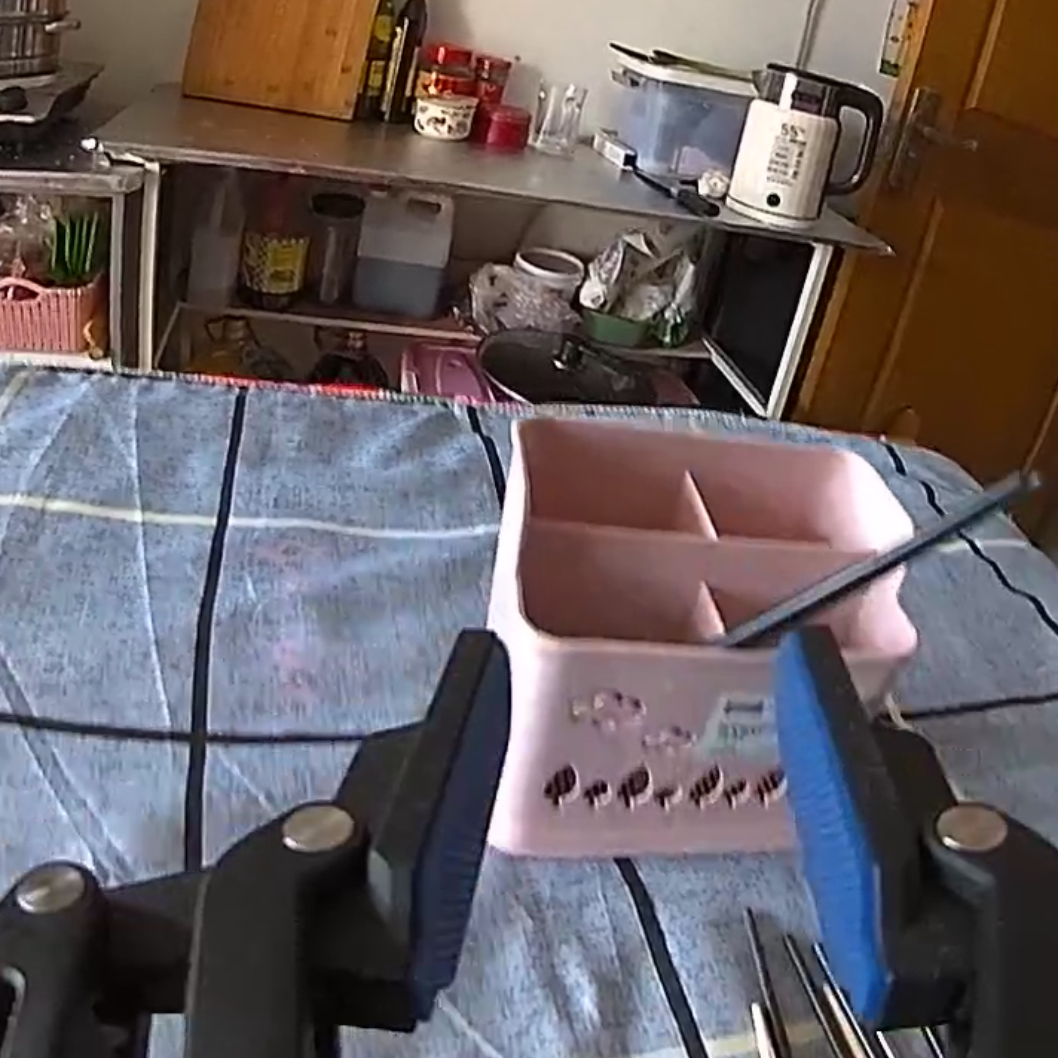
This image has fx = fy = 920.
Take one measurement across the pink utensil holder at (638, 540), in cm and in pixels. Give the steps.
True span ≈ 17.0 cm
Opposite edges: (670, 853), (712, 433)
Span in pixels = √((712 − 670)² + (853 − 433)²) = 422 px
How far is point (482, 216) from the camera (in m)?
1.645
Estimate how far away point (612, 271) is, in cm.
160.2
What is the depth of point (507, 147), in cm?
147.7
